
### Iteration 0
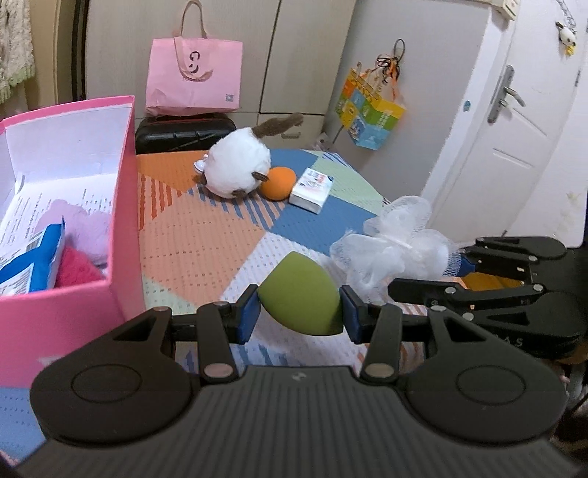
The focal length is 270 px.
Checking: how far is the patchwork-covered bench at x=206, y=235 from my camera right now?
It's about 27 centimeters away.
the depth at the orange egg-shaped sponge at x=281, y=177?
Looks like 33 centimeters.

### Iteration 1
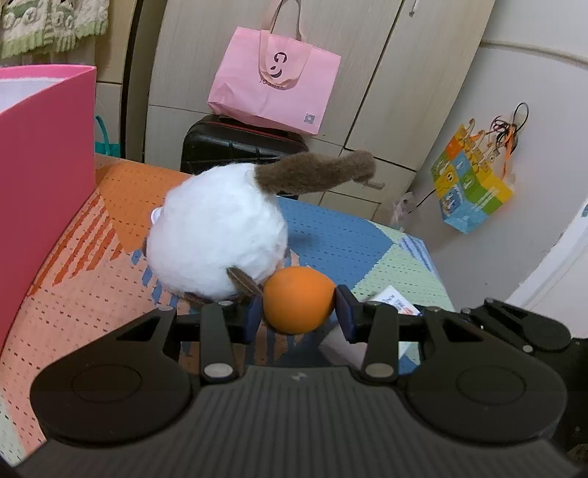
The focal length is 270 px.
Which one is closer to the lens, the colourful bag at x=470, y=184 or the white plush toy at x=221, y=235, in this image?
The white plush toy is closest.
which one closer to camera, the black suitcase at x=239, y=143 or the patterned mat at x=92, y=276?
The patterned mat is in front.

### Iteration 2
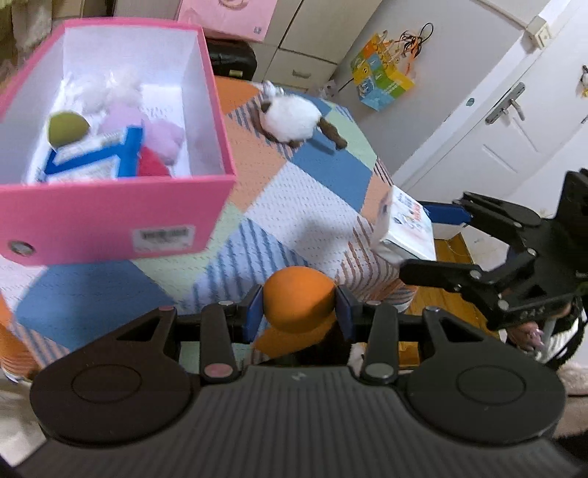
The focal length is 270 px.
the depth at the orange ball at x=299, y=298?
The orange ball at x=299, y=298 sits about 14 centimeters away.
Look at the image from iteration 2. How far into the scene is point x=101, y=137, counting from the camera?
It's about 20 centimeters away.

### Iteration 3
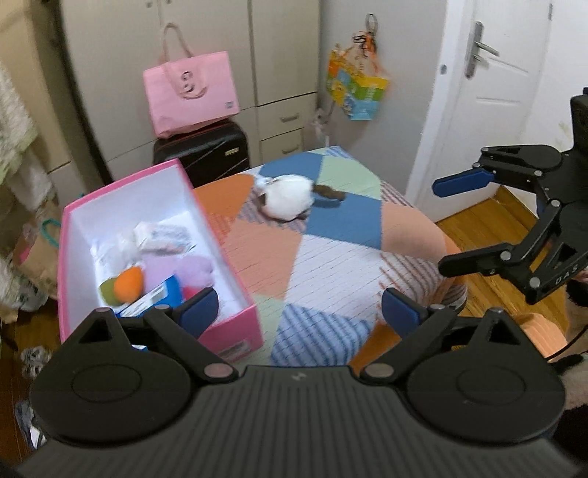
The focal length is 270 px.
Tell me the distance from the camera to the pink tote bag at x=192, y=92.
Roughly 82 centimeters from the viewpoint.

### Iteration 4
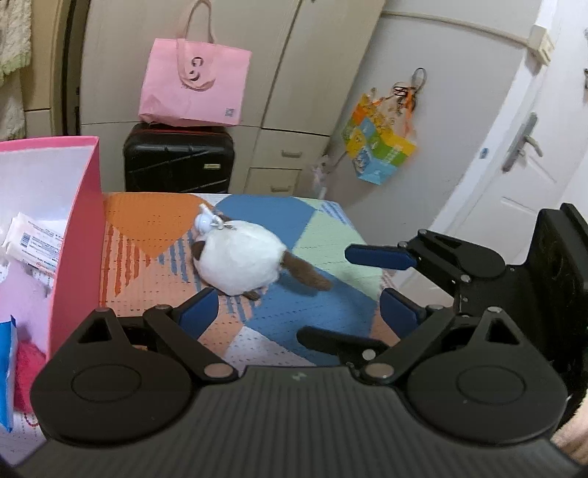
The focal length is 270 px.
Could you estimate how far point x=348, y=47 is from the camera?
Point x=348, y=47 sits about 90 centimeters away.
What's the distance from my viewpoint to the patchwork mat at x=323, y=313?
Roughly 28 centimeters.
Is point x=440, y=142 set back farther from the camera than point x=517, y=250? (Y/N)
N
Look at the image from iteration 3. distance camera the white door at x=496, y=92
Approximately 83 centimeters.
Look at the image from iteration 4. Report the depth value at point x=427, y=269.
Roughly 18 centimeters from the viewpoint.
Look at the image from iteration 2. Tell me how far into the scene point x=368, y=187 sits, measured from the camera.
That's 42 centimeters.
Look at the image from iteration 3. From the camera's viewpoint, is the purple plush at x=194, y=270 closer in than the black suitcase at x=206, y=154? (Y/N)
Y
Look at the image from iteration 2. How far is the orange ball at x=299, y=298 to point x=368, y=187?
roughly 32 centimeters
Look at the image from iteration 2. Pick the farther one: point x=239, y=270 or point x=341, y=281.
point x=341, y=281
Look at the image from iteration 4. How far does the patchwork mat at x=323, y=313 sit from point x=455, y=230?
71 centimeters
